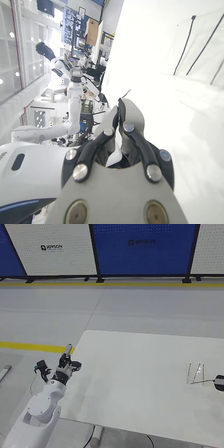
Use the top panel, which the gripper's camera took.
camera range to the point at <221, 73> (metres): 0.128
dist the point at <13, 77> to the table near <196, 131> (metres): 6.496
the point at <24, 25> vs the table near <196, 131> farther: point at <24, 25>
